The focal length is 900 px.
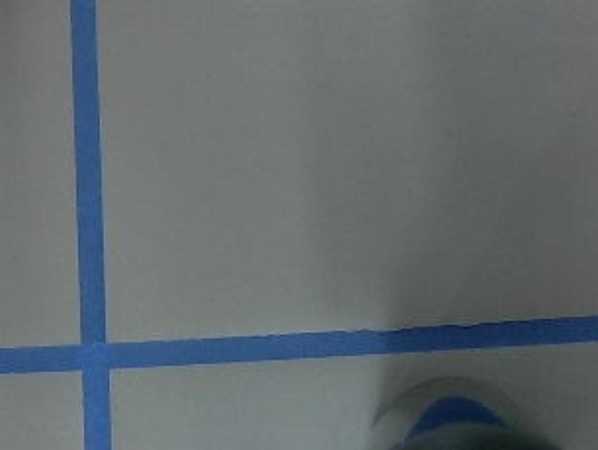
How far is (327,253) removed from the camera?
35.1cm

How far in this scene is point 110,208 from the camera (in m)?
0.363

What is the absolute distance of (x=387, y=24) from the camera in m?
0.354

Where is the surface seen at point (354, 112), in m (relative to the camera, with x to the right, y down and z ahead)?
(0.022, -0.044, 0.353)

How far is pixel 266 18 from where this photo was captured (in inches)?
14.17

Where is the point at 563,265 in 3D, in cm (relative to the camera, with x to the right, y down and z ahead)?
(10.2, 1.5, 33.9)

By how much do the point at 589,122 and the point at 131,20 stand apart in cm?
18.3

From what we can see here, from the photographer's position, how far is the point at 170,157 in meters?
0.361

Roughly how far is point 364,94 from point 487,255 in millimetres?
79

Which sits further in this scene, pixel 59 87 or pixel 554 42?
pixel 59 87

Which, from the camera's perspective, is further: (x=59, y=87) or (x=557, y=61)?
(x=59, y=87)

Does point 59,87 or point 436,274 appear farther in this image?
point 59,87

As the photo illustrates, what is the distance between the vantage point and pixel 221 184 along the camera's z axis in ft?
1.174

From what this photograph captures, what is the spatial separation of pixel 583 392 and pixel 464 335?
0.051 metres

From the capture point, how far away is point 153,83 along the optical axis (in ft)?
1.193

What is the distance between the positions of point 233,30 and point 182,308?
0.360ft

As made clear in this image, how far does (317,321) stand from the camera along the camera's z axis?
1.148 ft

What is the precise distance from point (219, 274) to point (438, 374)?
93 mm

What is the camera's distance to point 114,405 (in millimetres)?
357

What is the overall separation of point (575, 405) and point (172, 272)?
16.3 cm

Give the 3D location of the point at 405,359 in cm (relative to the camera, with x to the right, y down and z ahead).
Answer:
(4.1, 5.2, 34.5)
